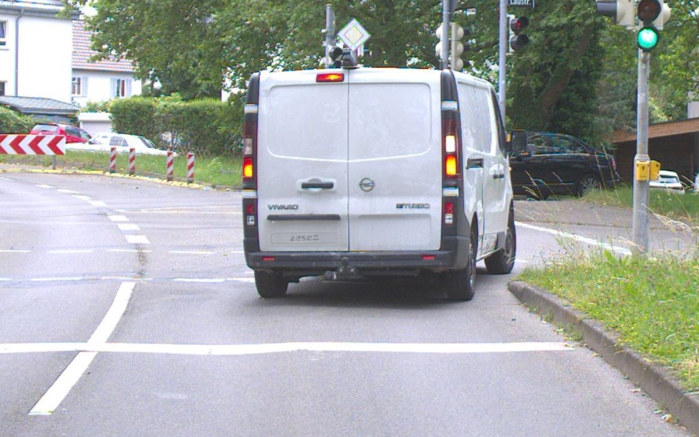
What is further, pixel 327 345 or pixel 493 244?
pixel 493 244

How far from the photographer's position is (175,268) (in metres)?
22.1

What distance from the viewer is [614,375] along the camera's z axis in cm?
1329

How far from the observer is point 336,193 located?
17.3 m

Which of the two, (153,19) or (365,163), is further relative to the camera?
(153,19)

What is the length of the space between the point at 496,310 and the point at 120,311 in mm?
3058

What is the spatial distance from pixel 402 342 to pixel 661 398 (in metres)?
3.48

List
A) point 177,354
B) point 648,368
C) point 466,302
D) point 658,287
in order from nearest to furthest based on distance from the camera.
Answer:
point 648,368 → point 177,354 → point 658,287 → point 466,302

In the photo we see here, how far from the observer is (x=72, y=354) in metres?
14.3

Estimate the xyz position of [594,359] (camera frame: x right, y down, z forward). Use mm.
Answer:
(1590, 906, 14090)

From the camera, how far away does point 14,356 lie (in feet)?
46.8

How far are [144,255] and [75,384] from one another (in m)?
11.5

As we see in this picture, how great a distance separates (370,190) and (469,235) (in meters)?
0.88

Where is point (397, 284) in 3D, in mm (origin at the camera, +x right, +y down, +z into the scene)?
(396, 536, 17833)

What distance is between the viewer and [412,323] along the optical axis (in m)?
16.6

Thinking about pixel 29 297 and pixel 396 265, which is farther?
pixel 29 297

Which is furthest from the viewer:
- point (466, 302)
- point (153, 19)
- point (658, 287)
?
point (153, 19)

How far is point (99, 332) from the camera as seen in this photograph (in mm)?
15745

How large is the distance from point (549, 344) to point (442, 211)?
236 centimetres

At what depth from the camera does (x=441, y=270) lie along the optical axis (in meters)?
17.2

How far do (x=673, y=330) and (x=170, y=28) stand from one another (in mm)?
51987

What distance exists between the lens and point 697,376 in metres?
11.9

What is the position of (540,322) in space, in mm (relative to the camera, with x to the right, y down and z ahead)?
(1475, 793, 16734)
